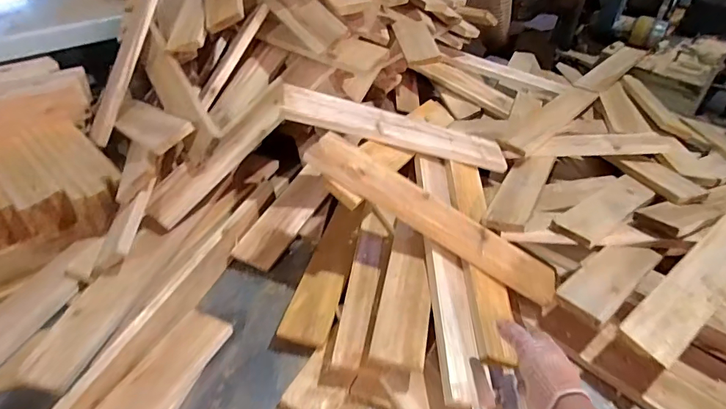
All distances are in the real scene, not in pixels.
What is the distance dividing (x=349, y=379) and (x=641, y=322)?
45.7cm

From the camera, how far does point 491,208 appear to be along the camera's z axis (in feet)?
2.758

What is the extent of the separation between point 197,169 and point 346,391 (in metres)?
0.495

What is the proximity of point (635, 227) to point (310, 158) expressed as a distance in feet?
2.097

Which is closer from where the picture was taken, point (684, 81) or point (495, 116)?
point (495, 116)

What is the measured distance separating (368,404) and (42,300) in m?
0.573

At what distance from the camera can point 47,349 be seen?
2.052 ft

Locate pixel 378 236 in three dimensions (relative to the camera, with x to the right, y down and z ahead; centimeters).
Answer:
(3.1, 6.2, 83.3)

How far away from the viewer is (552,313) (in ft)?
2.543

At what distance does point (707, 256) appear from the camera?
723 mm

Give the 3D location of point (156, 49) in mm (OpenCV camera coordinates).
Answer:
(-457, -344, 967)

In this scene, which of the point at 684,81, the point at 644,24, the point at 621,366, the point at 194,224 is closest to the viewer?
the point at 621,366

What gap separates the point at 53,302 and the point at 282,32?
0.709 m

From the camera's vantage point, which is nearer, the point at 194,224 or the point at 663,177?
the point at 194,224

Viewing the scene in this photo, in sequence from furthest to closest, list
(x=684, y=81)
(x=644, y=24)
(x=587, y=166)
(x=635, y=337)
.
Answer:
(x=644, y=24), (x=684, y=81), (x=587, y=166), (x=635, y=337)

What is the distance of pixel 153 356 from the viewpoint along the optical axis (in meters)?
0.658

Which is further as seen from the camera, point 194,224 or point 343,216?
point 343,216

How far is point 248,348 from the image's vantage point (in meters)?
0.721

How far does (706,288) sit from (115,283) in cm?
98.6

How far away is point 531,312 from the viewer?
775mm

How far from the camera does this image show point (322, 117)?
0.795 metres

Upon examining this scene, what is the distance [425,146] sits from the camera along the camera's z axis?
87.0 cm

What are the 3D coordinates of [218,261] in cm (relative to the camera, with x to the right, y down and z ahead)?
(-27.1, 10.8, 81.2)
